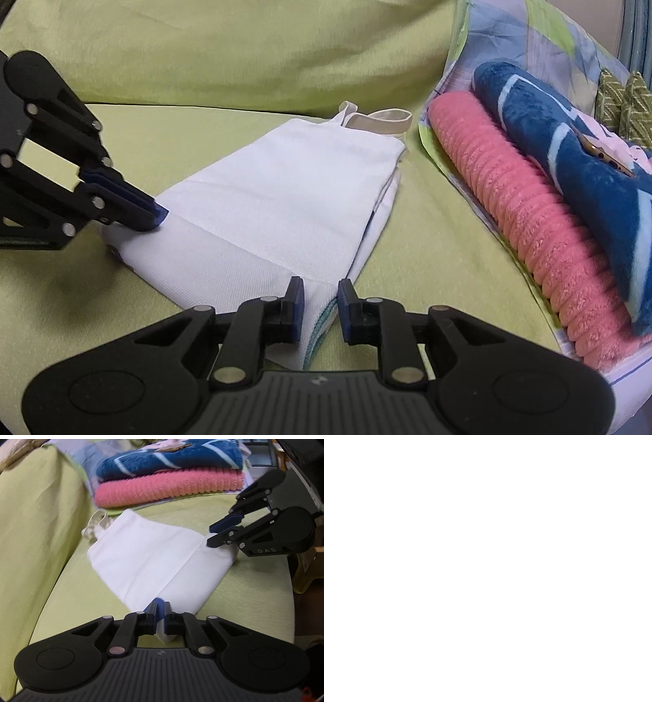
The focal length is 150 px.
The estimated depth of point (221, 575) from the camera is nineteen centimetres.
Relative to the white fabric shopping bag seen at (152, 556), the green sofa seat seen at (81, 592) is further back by six centimetres.
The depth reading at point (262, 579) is seventeen centimetres.
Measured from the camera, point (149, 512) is forty-three centimetres away.
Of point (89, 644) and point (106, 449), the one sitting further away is point (106, 449).
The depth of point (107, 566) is twenty-eight centimetres.
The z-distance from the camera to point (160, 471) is thirty-five centimetres.
